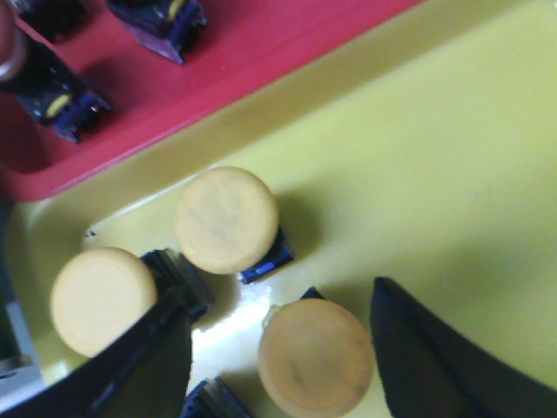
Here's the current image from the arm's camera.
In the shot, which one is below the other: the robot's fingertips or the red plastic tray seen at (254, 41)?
In the shot, the robot's fingertips are below the red plastic tray seen at (254, 41).
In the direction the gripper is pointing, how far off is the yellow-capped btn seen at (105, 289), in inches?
Approx. 1.3 in.
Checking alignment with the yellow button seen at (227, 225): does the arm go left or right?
The answer is left.
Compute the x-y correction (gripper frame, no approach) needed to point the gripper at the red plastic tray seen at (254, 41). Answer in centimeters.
Shift 1.6 cm left and 6.9 cm up.
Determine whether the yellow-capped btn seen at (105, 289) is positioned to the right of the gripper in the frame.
no
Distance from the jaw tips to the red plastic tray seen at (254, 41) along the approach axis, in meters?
Approximately 0.164 m.
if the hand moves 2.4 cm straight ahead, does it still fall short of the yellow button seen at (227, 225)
yes
